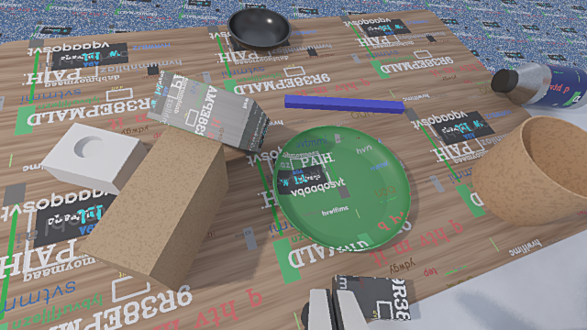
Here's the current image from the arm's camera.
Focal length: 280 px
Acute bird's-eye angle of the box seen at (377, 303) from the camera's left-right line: 2°
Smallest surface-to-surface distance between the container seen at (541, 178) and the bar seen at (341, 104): 10 cm
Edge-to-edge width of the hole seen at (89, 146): 2 cm
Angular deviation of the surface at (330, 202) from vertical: 90°
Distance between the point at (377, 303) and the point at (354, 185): 11 cm
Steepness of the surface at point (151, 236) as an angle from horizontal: 0°
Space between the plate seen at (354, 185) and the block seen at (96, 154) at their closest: 12 cm
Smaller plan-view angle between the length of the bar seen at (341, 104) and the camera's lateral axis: 3°
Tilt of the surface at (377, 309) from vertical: 90°
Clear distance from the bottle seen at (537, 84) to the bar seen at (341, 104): 14 cm
